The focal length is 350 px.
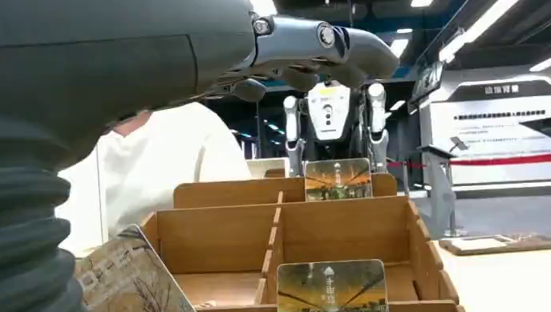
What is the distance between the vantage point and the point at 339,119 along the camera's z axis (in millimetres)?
2040

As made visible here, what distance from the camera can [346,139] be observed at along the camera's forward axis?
205.8cm

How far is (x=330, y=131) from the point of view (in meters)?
2.066

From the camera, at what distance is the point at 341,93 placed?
6.720 ft

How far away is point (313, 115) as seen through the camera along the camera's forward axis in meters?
2.122
